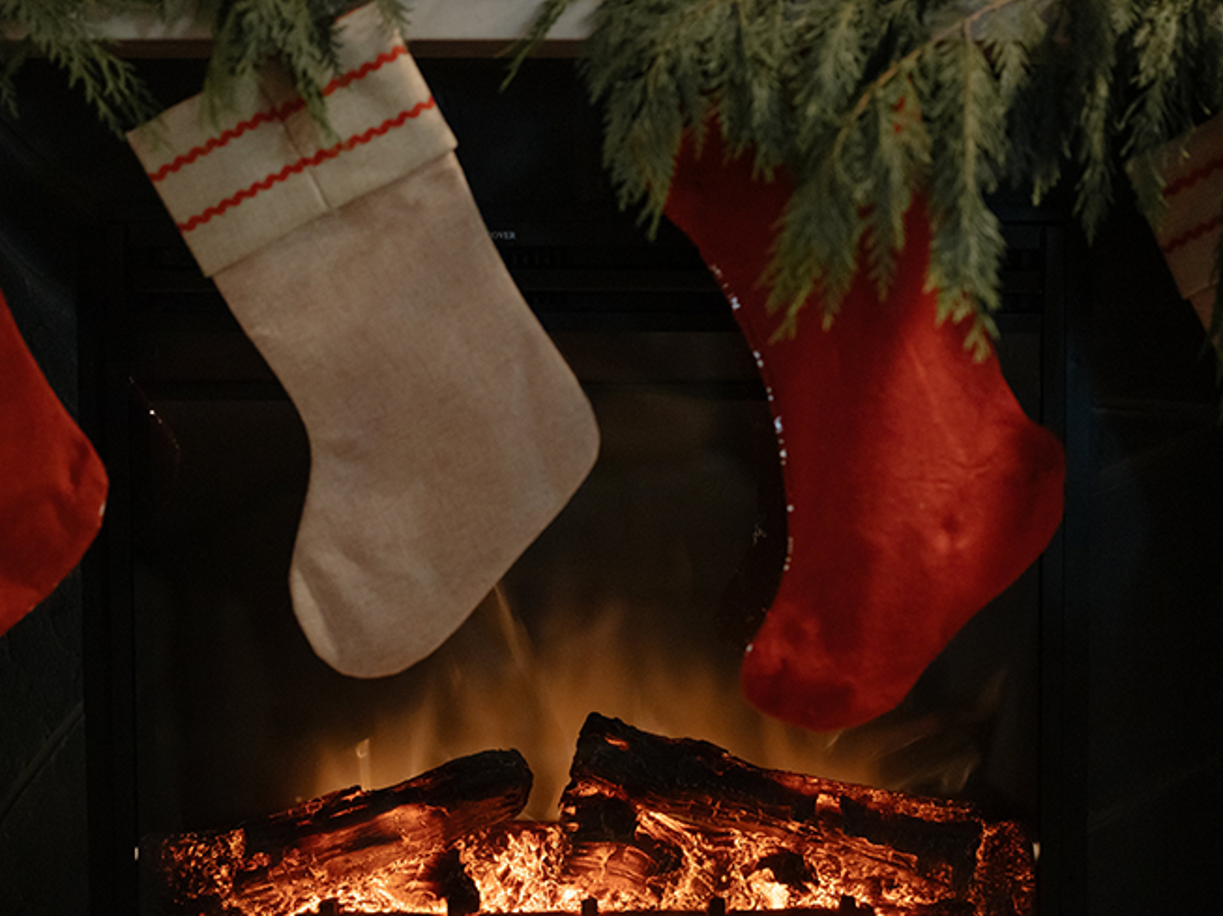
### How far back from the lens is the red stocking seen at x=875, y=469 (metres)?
Estimated at 0.877 m.

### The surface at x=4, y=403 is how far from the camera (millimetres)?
Its depth is about 882 mm.

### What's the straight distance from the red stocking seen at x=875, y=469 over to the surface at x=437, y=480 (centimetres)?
28.2 cm or so.

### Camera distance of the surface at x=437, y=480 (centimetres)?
It's about 86.2 cm away.

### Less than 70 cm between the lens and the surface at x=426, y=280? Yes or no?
No.

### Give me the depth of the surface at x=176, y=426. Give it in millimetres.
It's 1012 mm away.

